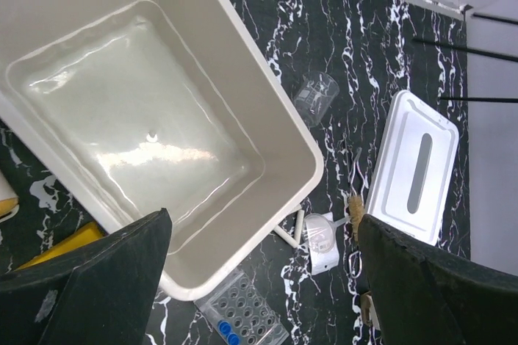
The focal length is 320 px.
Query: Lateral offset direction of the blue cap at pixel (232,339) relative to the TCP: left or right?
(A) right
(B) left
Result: (B) left
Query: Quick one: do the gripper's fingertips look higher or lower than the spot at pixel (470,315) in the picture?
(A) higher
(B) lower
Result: (A) higher
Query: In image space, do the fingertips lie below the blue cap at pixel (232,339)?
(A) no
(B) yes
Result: (A) no
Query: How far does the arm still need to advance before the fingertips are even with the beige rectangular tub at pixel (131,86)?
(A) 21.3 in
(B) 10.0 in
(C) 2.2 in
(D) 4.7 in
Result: (B) 10.0 in
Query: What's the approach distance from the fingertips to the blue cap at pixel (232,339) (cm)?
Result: 1.1 cm
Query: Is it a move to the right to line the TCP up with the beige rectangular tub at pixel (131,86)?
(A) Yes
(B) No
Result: (B) No
